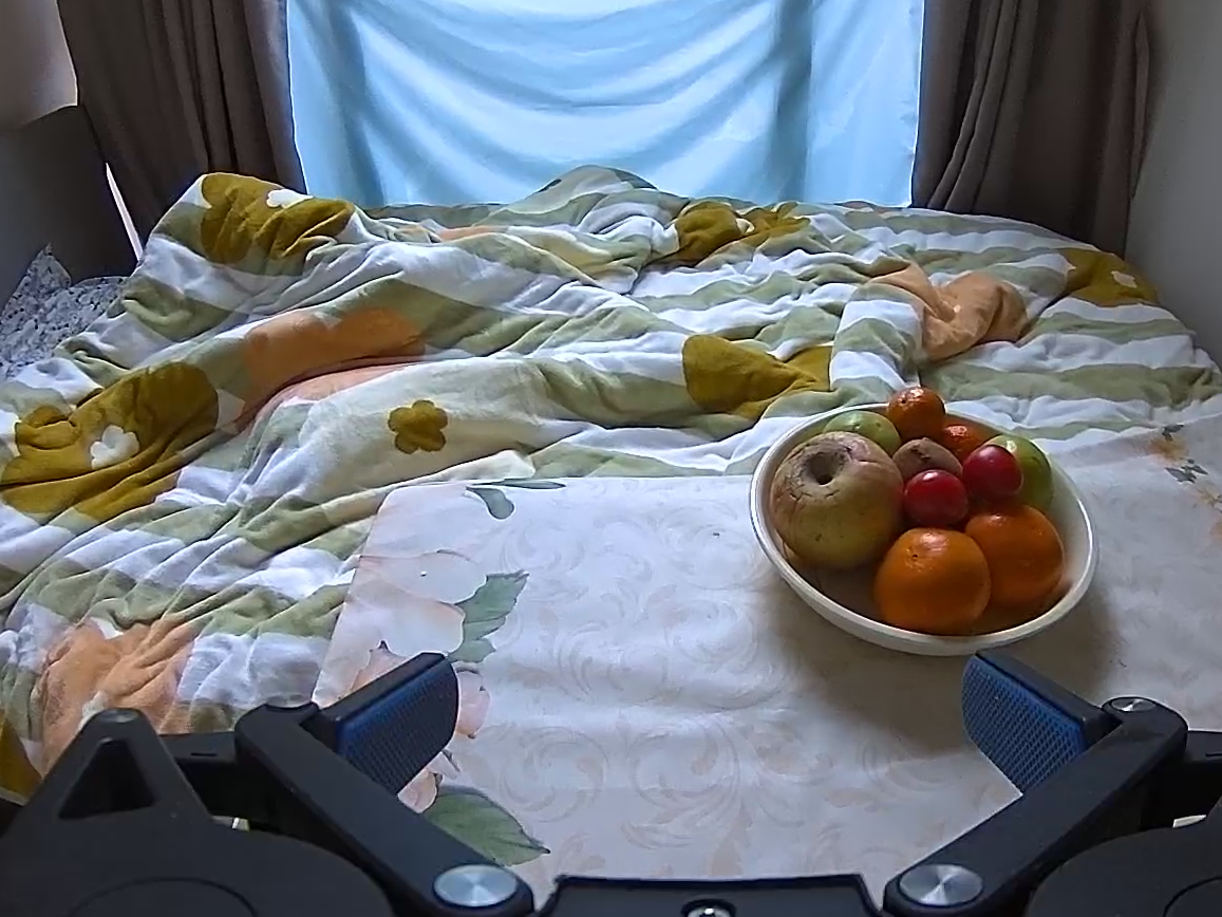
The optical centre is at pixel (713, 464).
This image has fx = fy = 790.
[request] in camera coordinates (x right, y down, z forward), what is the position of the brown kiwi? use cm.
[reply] (11.1, -1.3, 39.4)
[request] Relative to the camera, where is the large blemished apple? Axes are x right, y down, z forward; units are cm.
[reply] (5.9, 0.8, 37.4)
